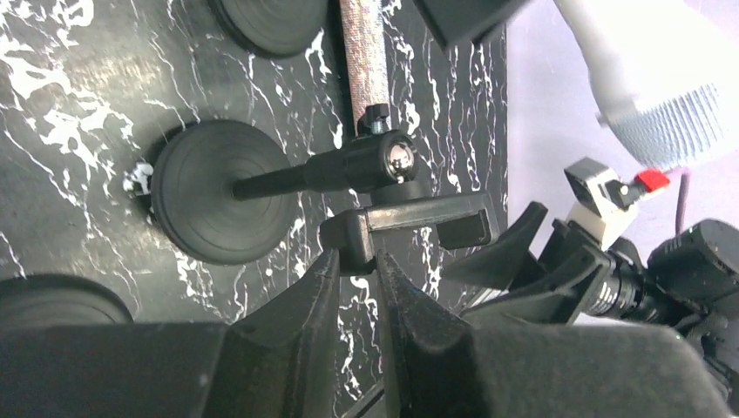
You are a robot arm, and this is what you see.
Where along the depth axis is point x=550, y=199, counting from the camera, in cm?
69.4
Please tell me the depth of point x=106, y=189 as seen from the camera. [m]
0.263
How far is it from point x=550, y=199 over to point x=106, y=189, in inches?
26.8
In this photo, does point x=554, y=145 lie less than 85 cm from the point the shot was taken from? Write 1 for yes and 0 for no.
1
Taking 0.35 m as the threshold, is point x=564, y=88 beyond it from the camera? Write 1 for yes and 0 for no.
1
